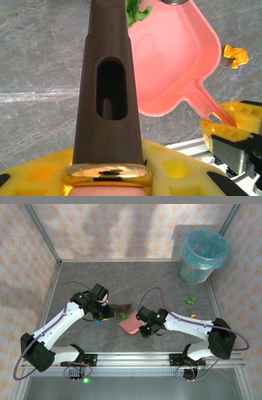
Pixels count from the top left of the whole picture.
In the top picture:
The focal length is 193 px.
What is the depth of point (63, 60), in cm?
22.4
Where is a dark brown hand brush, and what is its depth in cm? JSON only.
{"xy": [107, 84], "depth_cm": 8.0}
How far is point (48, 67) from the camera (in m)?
0.22
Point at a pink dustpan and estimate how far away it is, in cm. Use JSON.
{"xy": [171, 55], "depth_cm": 26.2}
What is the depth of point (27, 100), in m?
0.22
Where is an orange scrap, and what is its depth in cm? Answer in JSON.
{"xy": [235, 56], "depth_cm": 31.4}
